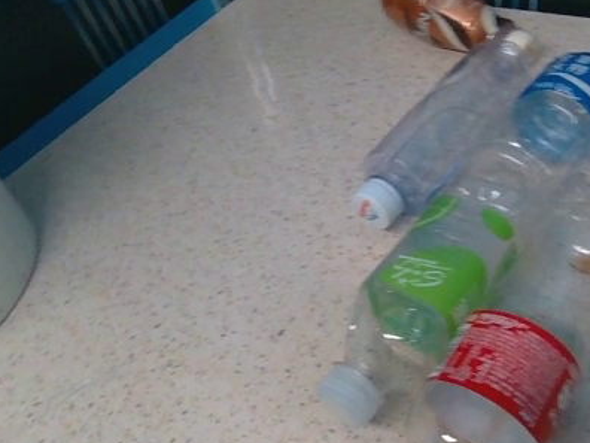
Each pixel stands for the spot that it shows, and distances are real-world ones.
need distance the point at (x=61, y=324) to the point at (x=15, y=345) 3.8 centimeters.
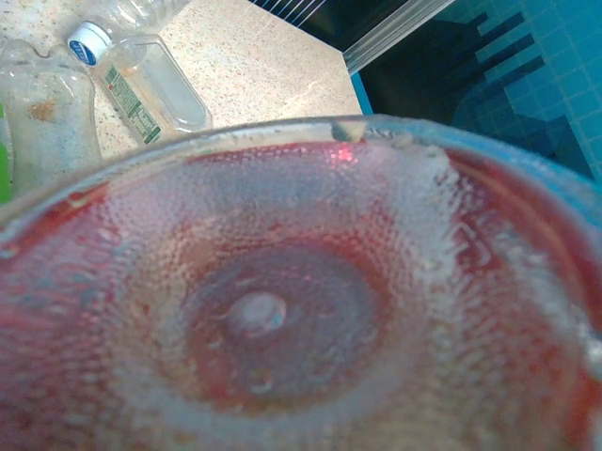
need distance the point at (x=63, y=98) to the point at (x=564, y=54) 69.7 centimeters.
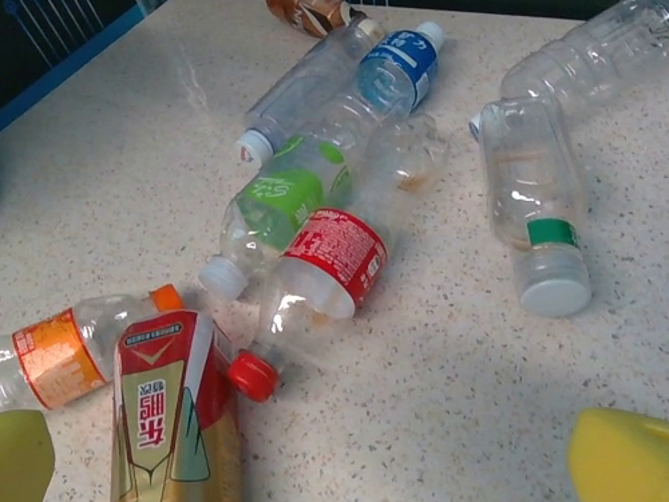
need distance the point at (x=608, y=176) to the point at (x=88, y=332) 39.1 centimeters.
